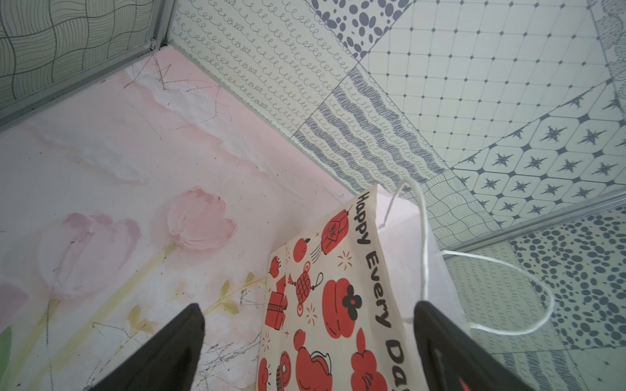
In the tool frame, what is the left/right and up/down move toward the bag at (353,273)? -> Right: 1.9 inches, down: 3.7 inches
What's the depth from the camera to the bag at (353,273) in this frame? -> 9.3 inches
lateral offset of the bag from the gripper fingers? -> Right: 1.9 inches
